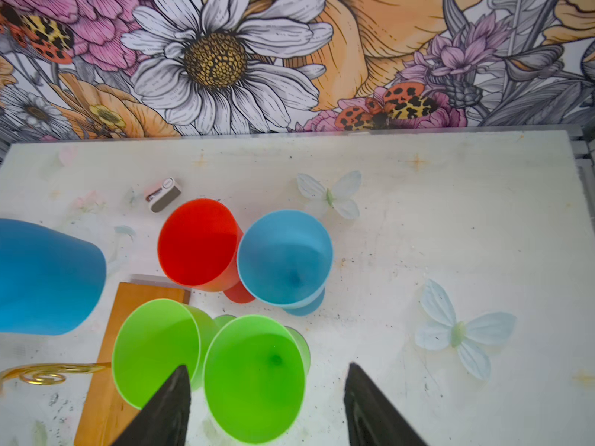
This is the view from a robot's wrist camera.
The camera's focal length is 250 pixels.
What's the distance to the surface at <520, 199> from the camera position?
From the lens, the surface at <520, 199> is about 394mm away.
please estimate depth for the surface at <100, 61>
From the look of it, the surface at <100, 61> is 376mm from the camera.
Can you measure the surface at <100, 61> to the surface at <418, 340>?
The distance of the surface at <100, 61> from the surface at <418, 340> is about 608mm.
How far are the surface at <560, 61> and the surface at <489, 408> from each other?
The surface at <489, 408> lies at a distance from the surface at <560, 61> of about 404mm.
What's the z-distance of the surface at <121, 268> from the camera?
In camera coordinates, the surface at <121, 268> has a depth of 402mm.
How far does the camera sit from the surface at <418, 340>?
From where the picture was taken, the surface at <418, 340> is about 336mm away.
